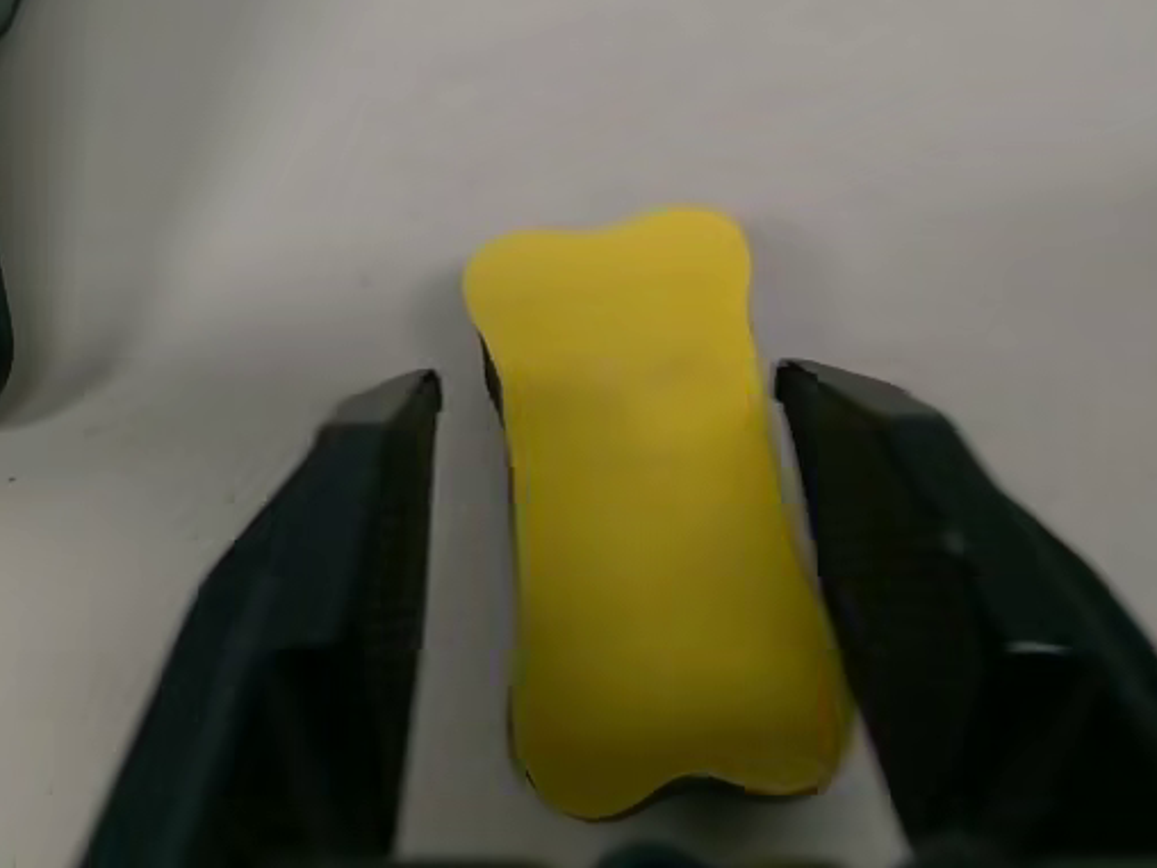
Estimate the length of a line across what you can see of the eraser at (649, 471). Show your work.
Real span ≈ 6.6 cm
Endpoints: (618, 223), (688, 779)
Span in pixels = √((688 − 618)² + (779 − 223)²) = 560 px
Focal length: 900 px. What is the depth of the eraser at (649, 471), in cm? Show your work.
Distance = focal length × real span / span in pixels = 900 × 6.6 / 560 = 10.6 cm
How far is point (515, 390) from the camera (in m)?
0.11
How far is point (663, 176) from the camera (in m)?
0.14
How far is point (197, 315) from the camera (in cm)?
13.3
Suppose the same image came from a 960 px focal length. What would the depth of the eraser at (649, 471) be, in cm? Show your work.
Distance = focal length × real span / span in pixels = 960 × 6.6 / 560 = 11.3 cm
